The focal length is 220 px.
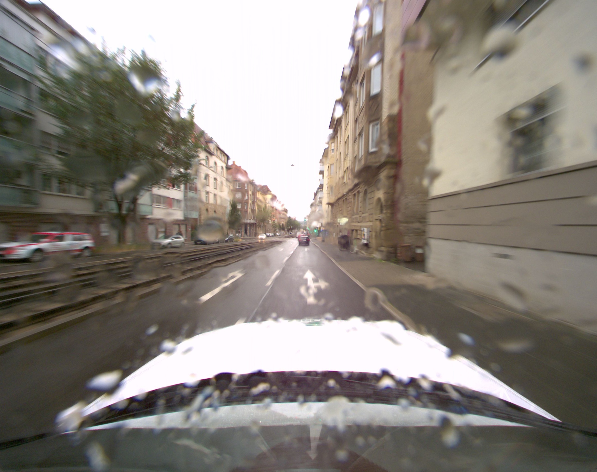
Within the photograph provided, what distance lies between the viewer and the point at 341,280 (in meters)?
7.49

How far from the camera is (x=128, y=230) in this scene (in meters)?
23.8

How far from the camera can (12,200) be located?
13.6 m

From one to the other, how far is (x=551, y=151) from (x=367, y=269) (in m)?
6.25

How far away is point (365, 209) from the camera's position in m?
16.9

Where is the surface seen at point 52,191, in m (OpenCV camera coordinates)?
(-18.96, -3.25, 16.91)

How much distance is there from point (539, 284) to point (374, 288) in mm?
3106

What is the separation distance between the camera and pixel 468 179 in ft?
18.7

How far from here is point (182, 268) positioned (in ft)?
34.6

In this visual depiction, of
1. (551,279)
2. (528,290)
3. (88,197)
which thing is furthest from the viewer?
(88,197)

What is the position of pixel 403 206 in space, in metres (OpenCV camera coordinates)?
(5.12, -1.42, 11.37)

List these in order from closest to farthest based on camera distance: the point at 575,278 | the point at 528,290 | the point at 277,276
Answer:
the point at 575,278
the point at 528,290
the point at 277,276

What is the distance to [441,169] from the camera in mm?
6854

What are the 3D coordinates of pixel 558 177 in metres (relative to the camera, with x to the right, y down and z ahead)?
(4.14, -0.92, 3.62)

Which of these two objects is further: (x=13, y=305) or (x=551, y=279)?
(x=13, y=305)

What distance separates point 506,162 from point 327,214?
39.5m

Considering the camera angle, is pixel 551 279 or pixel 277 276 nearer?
pixel 551 279

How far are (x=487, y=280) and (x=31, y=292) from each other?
1104cm

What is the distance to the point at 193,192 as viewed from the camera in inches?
1399

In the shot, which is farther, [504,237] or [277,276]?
[277,276]

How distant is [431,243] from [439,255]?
22.8 inches

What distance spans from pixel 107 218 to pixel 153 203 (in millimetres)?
6895

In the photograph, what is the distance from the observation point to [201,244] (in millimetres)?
32026
